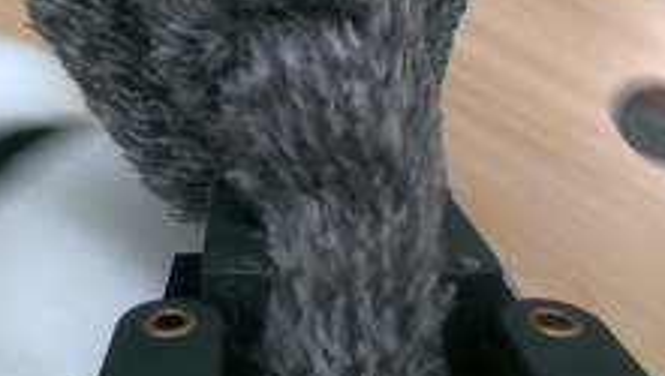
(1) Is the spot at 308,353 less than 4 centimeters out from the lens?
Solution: Nope
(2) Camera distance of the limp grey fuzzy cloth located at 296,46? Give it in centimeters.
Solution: Approximately 8.3 centimeters.
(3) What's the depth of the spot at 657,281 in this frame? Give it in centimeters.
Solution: The spot at 657,281 sits about 28.2 centimeters away.
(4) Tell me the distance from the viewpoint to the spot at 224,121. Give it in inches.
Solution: It's 3.4 inches away.
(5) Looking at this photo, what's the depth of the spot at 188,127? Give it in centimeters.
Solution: Looks like 10.3 centimeters.
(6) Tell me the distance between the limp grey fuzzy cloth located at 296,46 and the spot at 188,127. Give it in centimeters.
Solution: 2.9 centimeters or so.
